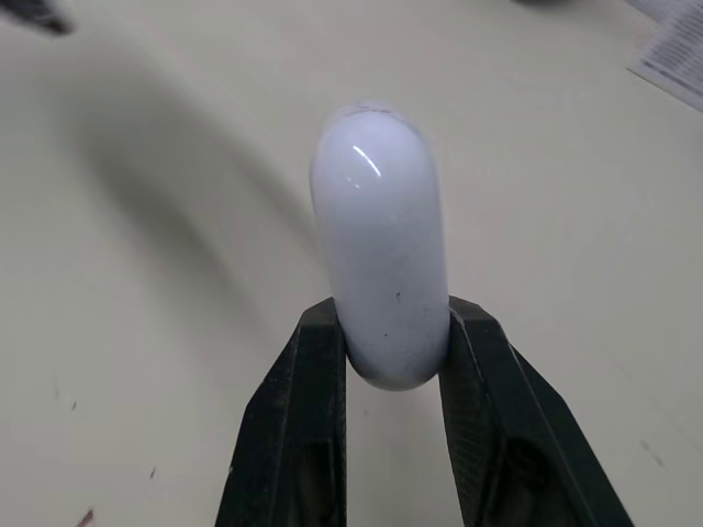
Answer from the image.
straight-line distance the spot at pixel (283, 380) to the case at (381, 253) - 2.6 cm
the spot at pixel (315, 165) depth - 7.5 cm
estimated depth of the case at (381, 253) - 7.0 cm
range to the spot at pixel (283, 380) - 6.7 cm
